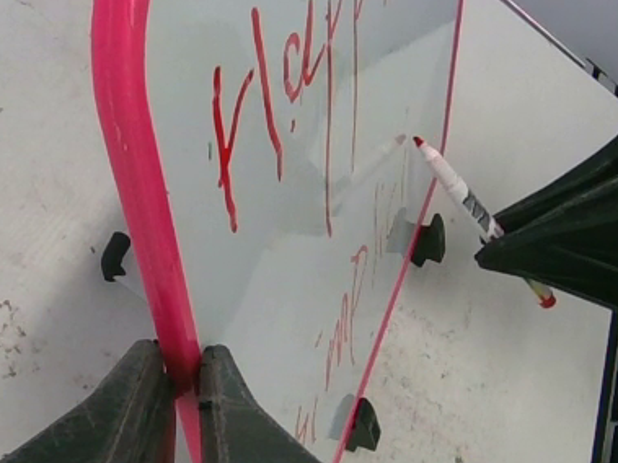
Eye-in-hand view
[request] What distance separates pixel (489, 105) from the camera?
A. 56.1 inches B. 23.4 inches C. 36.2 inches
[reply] B
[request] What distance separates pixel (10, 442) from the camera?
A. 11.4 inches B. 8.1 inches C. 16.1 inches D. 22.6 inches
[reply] A
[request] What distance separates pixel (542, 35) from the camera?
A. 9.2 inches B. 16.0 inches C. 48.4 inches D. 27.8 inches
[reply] D
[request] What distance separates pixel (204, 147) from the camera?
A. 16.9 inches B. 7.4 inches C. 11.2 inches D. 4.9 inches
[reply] D
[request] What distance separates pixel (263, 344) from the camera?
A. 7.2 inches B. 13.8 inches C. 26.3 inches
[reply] A
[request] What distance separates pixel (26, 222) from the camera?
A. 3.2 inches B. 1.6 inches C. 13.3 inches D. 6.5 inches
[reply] C
